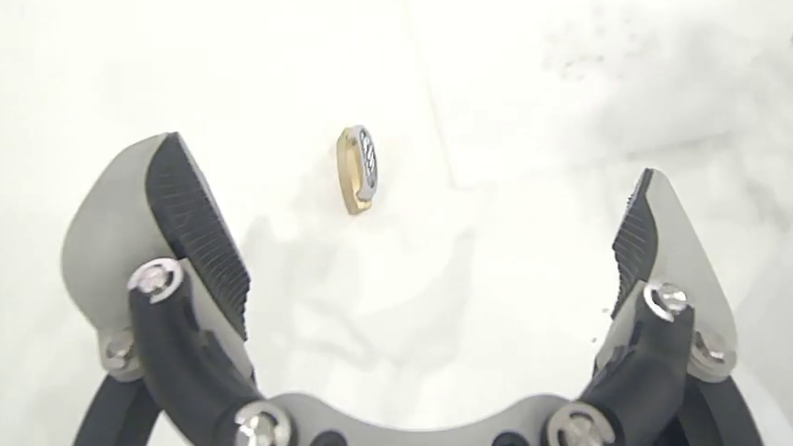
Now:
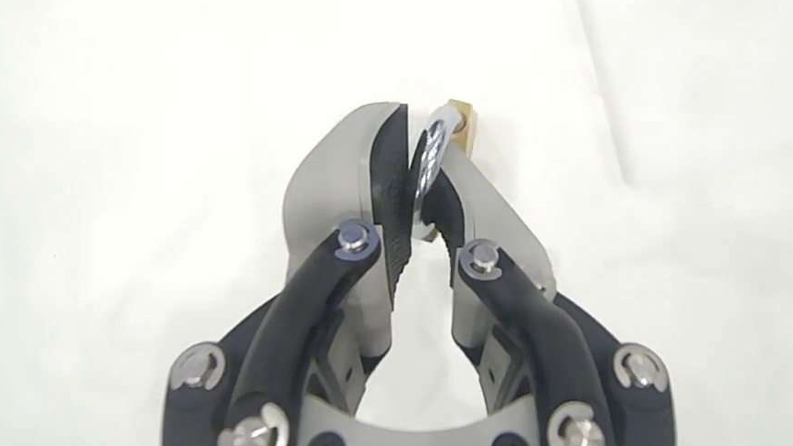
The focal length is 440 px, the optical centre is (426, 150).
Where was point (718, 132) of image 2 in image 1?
[504, 160]
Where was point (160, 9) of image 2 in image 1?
[162, 54]
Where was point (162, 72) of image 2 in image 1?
[157, 94]
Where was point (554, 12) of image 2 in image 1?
[413, 86]
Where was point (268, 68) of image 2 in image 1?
[235, 99]
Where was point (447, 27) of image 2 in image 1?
[351, 88]
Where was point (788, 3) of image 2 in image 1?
[539, 94]
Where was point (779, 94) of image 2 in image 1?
[536, 142]
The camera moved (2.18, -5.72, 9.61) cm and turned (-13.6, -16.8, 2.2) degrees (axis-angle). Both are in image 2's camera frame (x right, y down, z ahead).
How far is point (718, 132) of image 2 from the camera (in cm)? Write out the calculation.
In image 1: (504, 160)
Lens distortion: small
Corrected for the turn = (504, 160) rotated by (13.6, 16.8, -2.2) degrees = (652, 43)
Parallax in y = 43 − 132 = -89 px
Pixels from centre = 43 − 150 = -107 px
Depth = (focal length × move down − pixels from centre × move ahead) / parallax = (440 × (-5.72) − (-107) × 9.61) / (-89) = (-2516.8 − (-1028.27)) / (-89) = -1488.53 / (-89) = 16.7 cm
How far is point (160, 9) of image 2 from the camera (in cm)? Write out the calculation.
In image 1: (162, 54)
Lens distortion: small
Corrected for the turn = (162, 54) rotated by (13.6, 16.8, -2.2) degrees = (298, -37)
Parallax in x = 298 − 160 = 138 px
Pixels from centre = 298 − 426 = -128 px
Depth = (focal length × move right − pixels from centre × move ahead) / parallax = (440 × 2.18 − (-128) × 9.61) / 138 = (959.2 − (-1230.08)) / 138 = 2189.28 / 138 = 15.9 cm
